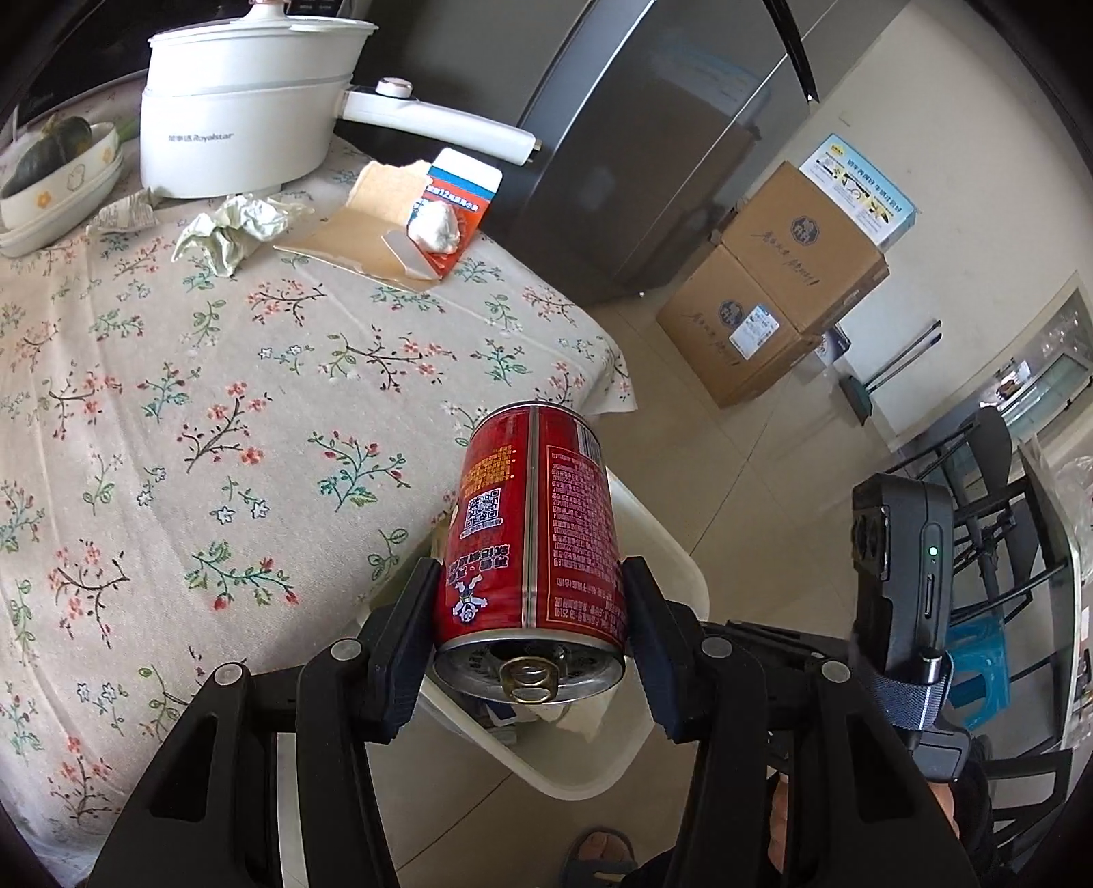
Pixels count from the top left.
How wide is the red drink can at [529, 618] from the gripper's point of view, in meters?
0.040 m
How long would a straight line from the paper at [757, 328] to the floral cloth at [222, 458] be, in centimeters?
106.8 cm
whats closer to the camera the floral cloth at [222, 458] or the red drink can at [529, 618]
the red drink can
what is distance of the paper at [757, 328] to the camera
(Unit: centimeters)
90.5 cm
